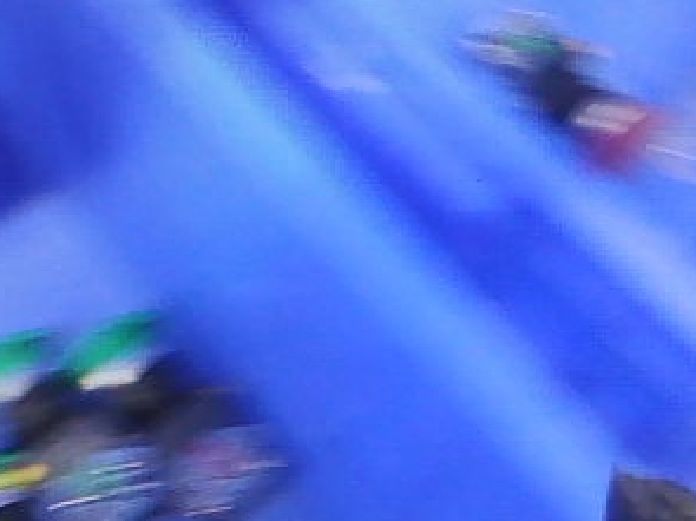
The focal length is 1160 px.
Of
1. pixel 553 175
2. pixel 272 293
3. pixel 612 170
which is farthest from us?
pixel 612 170

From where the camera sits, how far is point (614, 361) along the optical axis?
0.32m

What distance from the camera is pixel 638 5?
54.3 centimetres

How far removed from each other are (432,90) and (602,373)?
0.09 metres

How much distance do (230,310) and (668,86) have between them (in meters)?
0.25

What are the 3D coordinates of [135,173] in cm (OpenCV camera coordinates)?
(-6.8, -2.8, 37.1)

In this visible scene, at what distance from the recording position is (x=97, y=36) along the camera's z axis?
0.34 metres

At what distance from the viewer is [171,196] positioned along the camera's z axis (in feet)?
1.17

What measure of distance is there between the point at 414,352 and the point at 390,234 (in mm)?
29

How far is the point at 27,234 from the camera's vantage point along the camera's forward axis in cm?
44.2

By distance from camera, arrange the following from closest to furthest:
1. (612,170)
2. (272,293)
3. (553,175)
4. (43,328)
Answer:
(553,175) → (272,293) → (43,328) → (612,170)

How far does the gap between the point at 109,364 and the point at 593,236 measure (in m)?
0.17

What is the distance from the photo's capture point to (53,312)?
42.6cm

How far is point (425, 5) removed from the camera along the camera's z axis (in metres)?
0.53

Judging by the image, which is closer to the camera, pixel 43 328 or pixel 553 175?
pixel 553 175

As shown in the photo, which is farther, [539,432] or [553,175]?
[553,175]

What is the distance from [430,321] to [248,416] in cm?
13.4

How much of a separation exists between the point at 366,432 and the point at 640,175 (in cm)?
22.0

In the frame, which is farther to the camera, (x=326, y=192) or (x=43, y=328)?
(x=43, y=328)

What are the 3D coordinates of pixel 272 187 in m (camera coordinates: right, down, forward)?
(-0.019, -0.018, 0.293)

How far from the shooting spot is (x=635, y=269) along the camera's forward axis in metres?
0.30

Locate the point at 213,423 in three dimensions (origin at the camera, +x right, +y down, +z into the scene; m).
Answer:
(-0.045, 0.054, 0.383)

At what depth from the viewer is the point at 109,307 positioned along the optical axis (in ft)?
1.41
